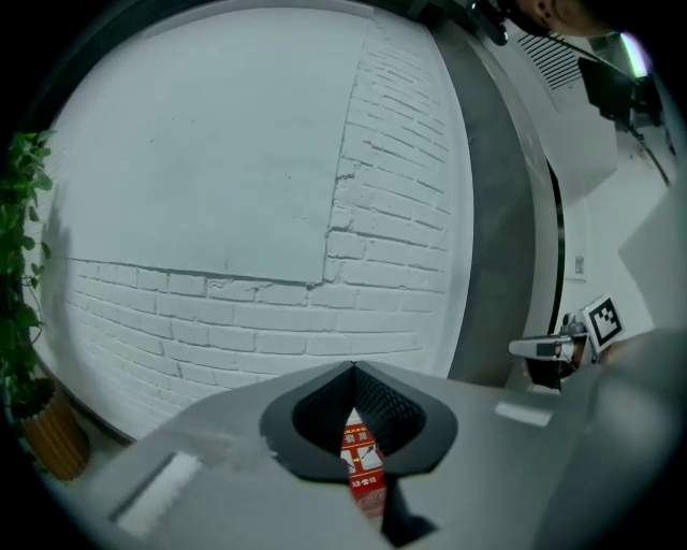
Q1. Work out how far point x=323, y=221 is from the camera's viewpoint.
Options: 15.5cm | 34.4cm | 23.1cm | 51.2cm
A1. 34.4cm

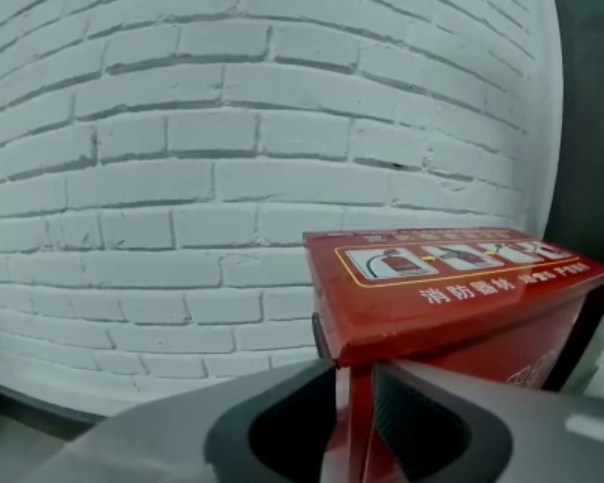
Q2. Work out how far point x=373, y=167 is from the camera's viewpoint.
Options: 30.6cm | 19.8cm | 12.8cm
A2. 30.6cm

